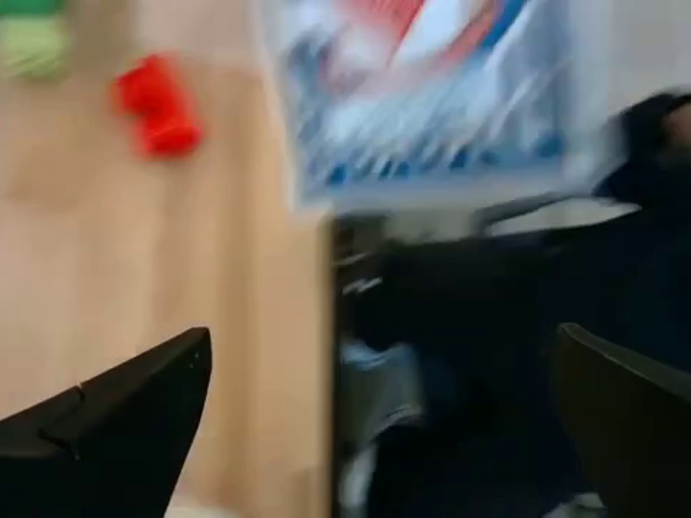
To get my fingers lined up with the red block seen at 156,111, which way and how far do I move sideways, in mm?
Left: 134 mm.
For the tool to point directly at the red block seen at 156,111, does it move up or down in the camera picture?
Up.
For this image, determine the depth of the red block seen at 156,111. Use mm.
318 mm.
